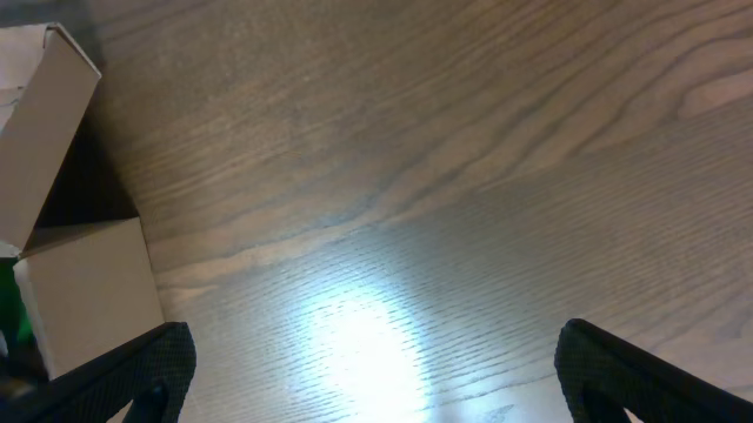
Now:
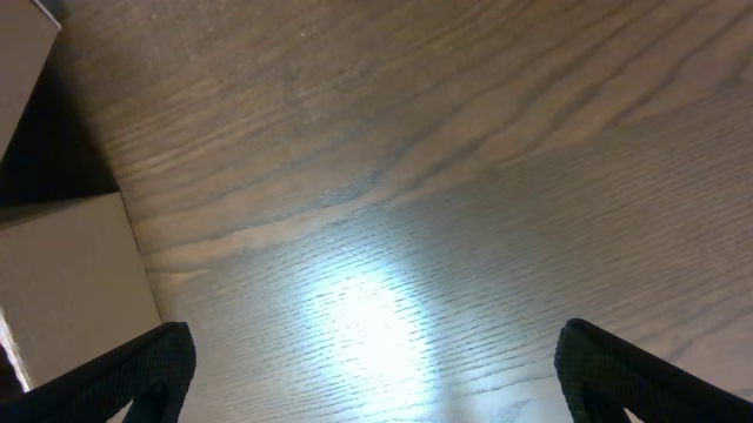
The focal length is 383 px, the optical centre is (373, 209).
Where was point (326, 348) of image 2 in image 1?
[325, 358]
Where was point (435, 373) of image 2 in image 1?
[426, 380]
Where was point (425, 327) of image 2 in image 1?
[416, 336]
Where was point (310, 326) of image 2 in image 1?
[310, 337]
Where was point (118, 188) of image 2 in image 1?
[137, 213]
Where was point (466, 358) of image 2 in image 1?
[454, 366]
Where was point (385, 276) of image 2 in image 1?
[379, 290]
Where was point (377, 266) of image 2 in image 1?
[371, 280]
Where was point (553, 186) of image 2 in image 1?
[525, 207]
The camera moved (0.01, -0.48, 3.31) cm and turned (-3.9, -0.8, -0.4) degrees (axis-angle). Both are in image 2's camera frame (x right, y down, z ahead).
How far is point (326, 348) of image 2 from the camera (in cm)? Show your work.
In image 1: (325, 358)
Lens distortion: small
With the camera's turn undone = (325, 358) rotated by (3.9, 0.8, 0.4) degrees = (331, 328)
Parallax in y = 328 − 348 = -20 px
Pixels from centre = 328 − 209 = 119 px
Depth = (focal length × move down − pixels from centre × move ahead) / parallax = (383 × (-0.48) − 119 × 3.31) / (-20) = (-183.84 − 393.89) / (-20) = -577.73 / (-20) = 28.9 cm
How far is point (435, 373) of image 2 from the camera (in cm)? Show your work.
In image 1: (426, 380)
Lens distortion: small
With the camera's turn undone = (426, 380) rotated by (3.9, 0.8, 0.4) degrees = (429, 350)
Parallax in y = 350 − 373 = -23 px
Pixels from centre = 350 − 209 = 141 px
Depth = (focal length × move down − pixels from centre × move ahead) / parallax = (383 × (-0.48) − 141 × 3.31) / (-23) = (-183.84 − 466.71) / (-23) = -650.55 / (-23) = 28.3 cm
